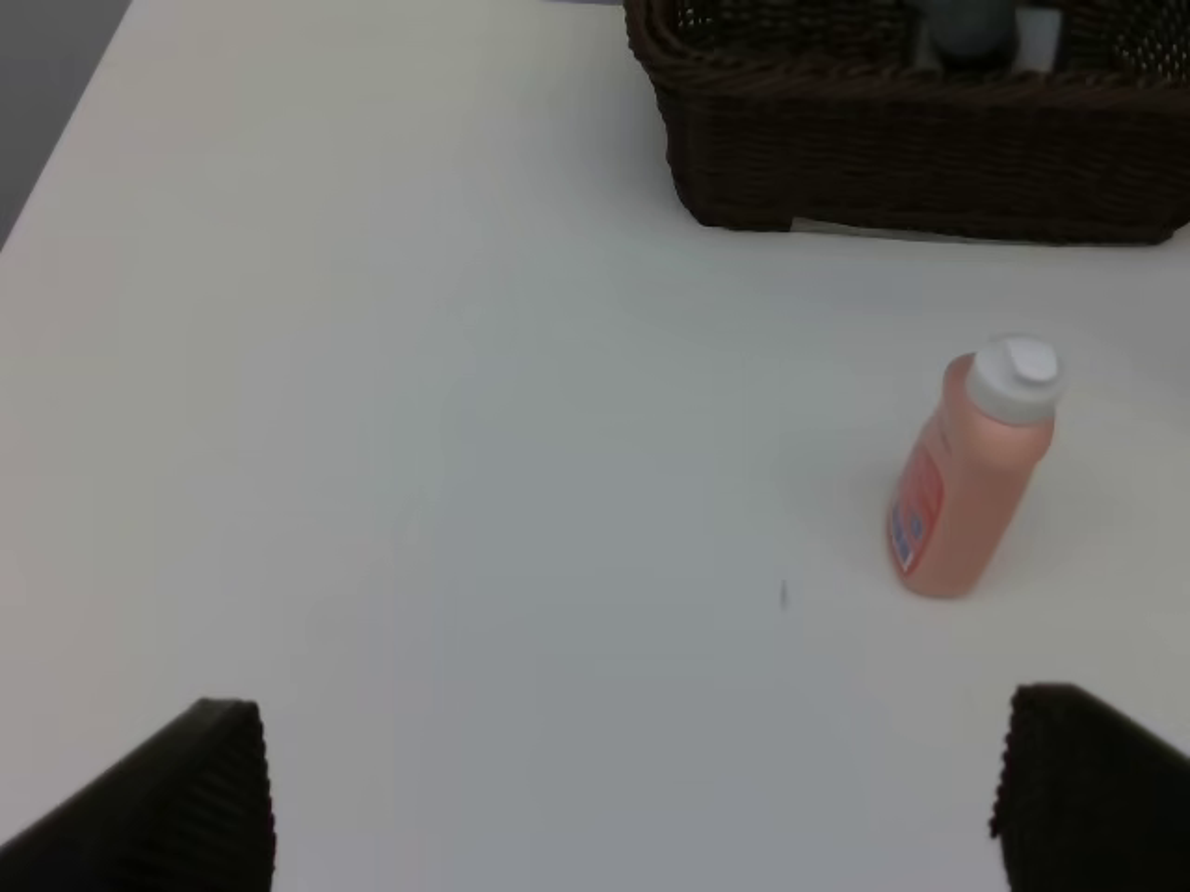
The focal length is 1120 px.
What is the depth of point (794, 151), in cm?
48.2
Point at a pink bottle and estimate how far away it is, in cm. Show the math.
Position in the image: (986, 437)
Edges: (918, 440), (1026, 486)
Size in pixels = √((1026 - 918)² + (486 - 440)²) = 117 px
Physical size ≈ 3.8 cm
Depth = focal length × physical size / size in pixels = 1120 × 3.8 / 117 = 36.4 cm
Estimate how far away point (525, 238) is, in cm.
53.0
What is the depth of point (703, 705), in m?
0.386
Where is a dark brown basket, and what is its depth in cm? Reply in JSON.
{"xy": [800, 112], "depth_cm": 46.0}
